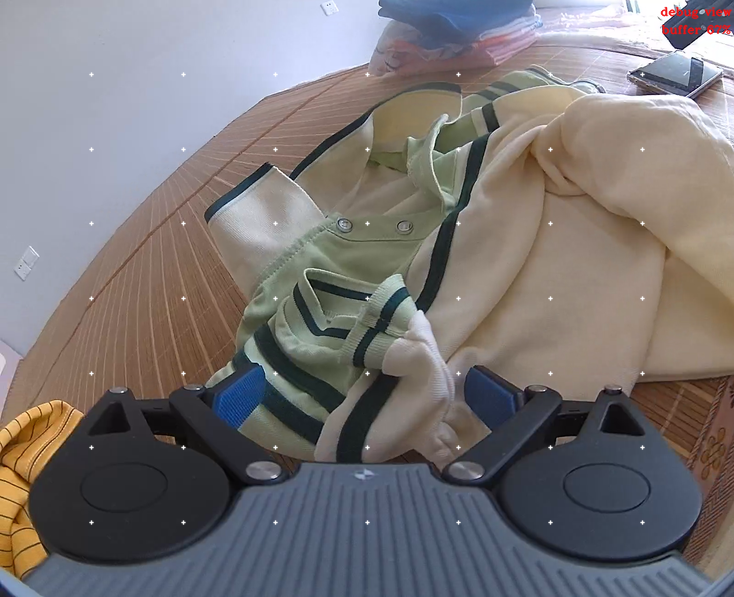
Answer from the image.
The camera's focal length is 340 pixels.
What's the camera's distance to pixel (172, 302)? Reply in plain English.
It's 13.9 inches away.

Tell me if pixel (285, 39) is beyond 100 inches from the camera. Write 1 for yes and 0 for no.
0

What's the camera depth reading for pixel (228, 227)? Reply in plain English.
Roughly 8.9 inches from the viewpoint.

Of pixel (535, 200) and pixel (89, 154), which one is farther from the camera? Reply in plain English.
Pixel (89, 154) is the farther one.

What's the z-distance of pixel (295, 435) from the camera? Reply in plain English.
The camera is 5.8 inches from pixel (295, 435).

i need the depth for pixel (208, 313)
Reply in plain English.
I'd estimate 11.7 inches.

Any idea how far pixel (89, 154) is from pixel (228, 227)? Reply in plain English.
Around 63.2 inches.

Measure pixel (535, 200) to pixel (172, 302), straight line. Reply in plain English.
Just about 14.7 inches.

